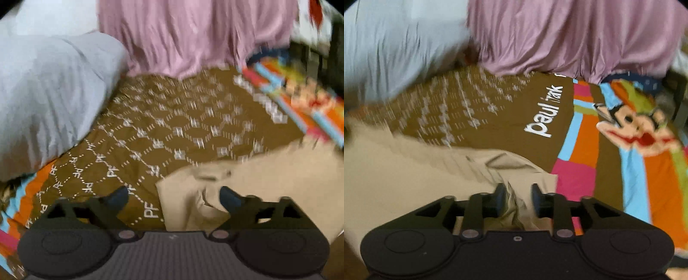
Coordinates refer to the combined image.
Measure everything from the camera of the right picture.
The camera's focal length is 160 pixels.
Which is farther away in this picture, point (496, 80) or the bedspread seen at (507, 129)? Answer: point (496, 80)
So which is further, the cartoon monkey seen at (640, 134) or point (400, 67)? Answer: point (400, 67)
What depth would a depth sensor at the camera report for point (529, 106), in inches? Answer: 20.1
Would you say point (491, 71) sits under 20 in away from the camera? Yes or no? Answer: No
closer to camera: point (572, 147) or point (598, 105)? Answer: point (572, 147)
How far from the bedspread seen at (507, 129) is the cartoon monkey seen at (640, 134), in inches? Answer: 16.7
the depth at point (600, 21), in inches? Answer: 28.4
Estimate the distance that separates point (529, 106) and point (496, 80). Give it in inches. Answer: 11.9
